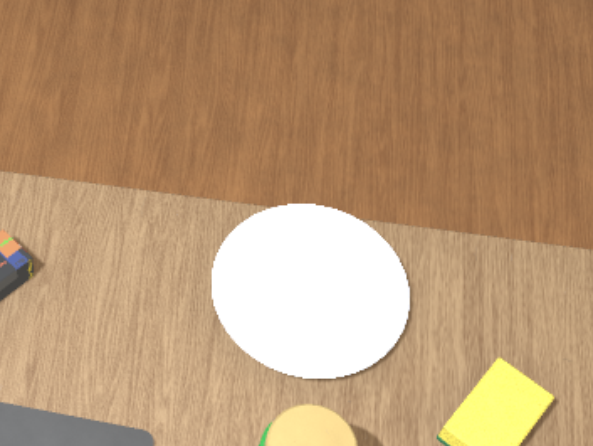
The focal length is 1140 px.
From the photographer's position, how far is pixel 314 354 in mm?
1112

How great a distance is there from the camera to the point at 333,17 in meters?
2.511

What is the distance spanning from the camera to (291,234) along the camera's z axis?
118.3cm

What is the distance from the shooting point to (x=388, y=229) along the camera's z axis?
1.216m

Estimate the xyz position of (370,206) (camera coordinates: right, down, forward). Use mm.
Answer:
(142, -31, 2262)

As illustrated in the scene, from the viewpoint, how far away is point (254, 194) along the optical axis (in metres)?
2.233

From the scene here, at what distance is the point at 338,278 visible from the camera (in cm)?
116.9

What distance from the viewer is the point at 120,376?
107.5 centimetres

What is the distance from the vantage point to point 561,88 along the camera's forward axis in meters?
2.500

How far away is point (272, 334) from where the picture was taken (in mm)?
1121
